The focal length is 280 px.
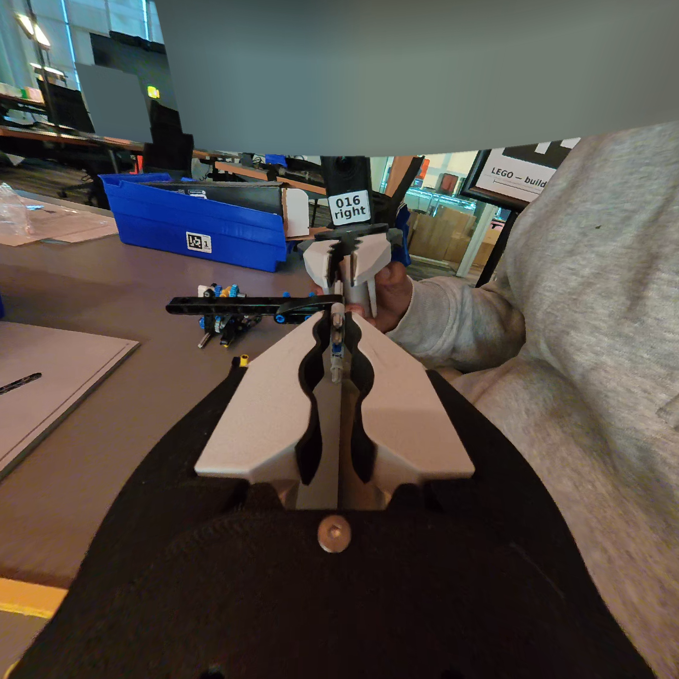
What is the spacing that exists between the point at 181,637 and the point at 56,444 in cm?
21.6

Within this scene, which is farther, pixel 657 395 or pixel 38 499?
pixel 38 499

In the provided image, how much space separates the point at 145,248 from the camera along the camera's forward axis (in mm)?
499

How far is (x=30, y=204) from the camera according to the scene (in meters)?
0.55

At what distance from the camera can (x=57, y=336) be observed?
261 mm

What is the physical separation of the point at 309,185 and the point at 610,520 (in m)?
1.69

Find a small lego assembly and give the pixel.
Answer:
(224,323)

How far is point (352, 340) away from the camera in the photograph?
0.410 feet

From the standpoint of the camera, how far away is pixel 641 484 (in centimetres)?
13.3

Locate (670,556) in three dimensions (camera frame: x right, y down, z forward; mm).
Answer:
(136, 89, 117)

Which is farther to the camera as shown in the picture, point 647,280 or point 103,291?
point 103,291

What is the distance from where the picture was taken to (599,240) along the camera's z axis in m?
0.17

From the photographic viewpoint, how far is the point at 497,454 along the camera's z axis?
6.8cm

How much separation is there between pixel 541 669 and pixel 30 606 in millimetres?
186

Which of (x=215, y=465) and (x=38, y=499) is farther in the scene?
(x=38, y=499)

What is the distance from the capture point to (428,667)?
37mm

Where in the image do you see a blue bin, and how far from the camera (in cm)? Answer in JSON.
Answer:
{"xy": [191, 224], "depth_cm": 47.3}

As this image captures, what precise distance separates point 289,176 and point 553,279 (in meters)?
1.66

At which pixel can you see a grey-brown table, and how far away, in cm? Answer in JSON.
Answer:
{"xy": [92, 286], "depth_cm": 35.2}

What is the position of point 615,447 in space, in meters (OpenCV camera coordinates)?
(0.141, 0.055, 0.146)
